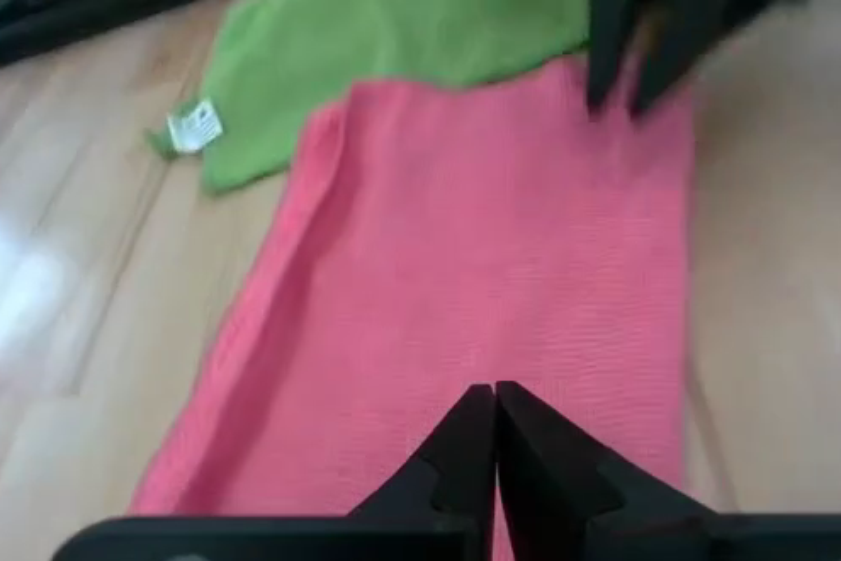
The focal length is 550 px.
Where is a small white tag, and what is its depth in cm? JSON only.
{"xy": [192, 128], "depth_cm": 26.3}
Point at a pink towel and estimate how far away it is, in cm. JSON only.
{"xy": [473, 262], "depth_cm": 17.8}
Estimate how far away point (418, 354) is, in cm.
16.5
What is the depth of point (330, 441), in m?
0.16
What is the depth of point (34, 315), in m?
0.23
